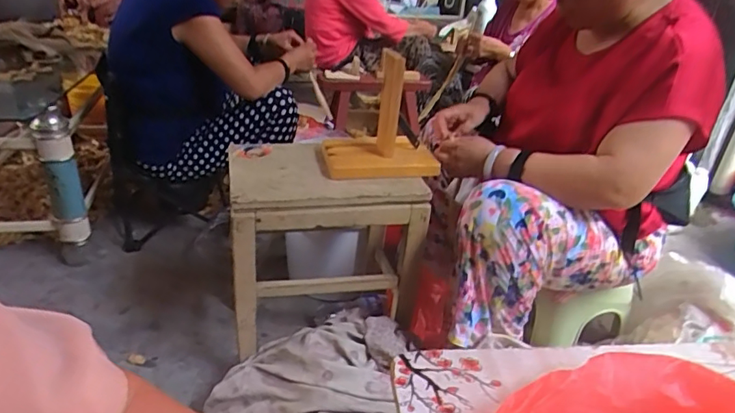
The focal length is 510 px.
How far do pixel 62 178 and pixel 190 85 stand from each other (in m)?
0.413

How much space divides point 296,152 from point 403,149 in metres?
0.225

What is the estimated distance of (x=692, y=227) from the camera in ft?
7.688

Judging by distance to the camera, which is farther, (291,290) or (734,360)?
(291,290)

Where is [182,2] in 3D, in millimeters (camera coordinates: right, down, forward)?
(-466, -515, 1282)

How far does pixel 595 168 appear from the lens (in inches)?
36.07

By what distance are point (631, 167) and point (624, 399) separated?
21.64 inches

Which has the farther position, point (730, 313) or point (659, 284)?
point (659, 284)

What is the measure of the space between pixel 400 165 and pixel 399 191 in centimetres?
6.3

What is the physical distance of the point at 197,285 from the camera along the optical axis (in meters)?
1.401

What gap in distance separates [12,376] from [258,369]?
0.844 m

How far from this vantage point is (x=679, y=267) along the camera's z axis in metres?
1.205

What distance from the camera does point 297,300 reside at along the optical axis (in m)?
1.347

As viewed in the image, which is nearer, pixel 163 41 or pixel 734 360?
pixel 734 360

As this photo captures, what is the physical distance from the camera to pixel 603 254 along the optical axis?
1003mm

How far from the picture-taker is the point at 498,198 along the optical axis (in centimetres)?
89.4

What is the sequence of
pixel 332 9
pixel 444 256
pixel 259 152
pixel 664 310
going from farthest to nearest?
pixel 332 9 > pixel 444 256 > pixel 664 310 > pixel 259 152

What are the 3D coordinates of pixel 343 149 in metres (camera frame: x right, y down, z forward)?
(-0.048, -0.112, 1.001)

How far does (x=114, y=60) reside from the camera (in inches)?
52.50

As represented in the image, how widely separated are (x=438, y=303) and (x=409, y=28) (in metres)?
1.906

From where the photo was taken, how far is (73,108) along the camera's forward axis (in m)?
2.176

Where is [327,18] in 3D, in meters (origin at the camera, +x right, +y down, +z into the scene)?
(-0.202, -0.952, 2.573)

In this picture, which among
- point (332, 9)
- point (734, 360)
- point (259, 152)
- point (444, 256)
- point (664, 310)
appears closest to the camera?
point (734, 360)
